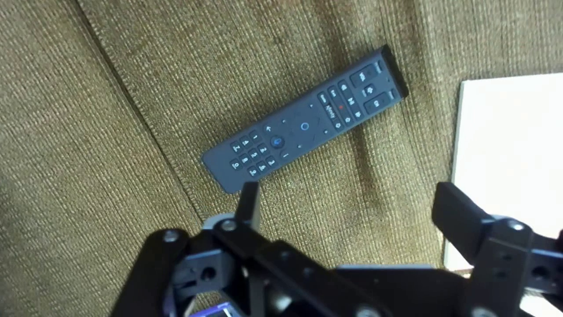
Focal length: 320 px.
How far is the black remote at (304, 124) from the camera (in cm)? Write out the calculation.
Physical size ≈ 17.8 cm
Edge pixels: (214, 178), (397, 70)
Apparent size = √((397 - 214)² + (178 - 70)²) = 212 px
Distance = focal length · physical size / apparent size = 320 · 17.8 / 212 = 26.9 cm
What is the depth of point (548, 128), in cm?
29.1
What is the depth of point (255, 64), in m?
0.270
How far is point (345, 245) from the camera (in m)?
0.321
